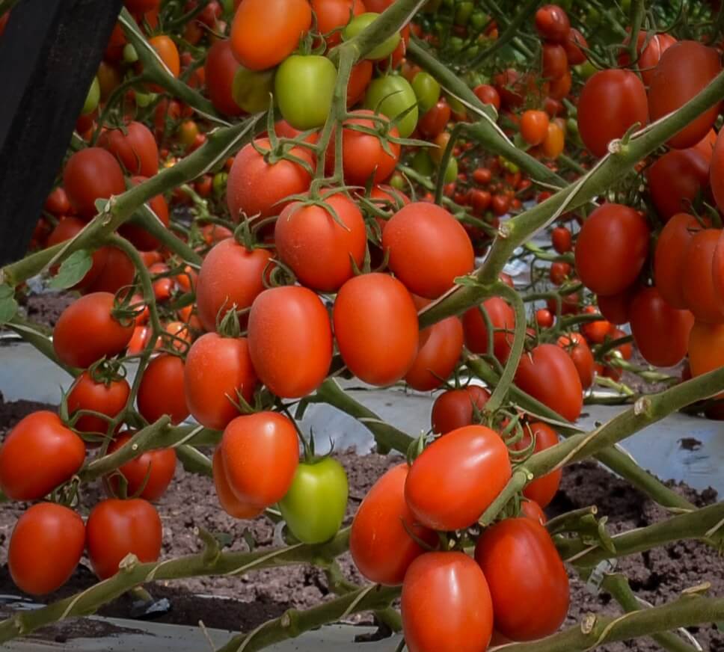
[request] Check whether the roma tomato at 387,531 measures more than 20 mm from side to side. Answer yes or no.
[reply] Yes.
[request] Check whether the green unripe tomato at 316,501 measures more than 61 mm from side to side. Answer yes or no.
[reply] No.
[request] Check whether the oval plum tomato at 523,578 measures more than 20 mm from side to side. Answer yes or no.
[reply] Yes.
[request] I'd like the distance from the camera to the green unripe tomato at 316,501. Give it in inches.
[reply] Depth: 42.3 in.
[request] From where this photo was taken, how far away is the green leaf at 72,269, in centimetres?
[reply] Looks like 116.9 cm.
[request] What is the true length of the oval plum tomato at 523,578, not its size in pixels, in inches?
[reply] Roughly 2.6 in at its longest.
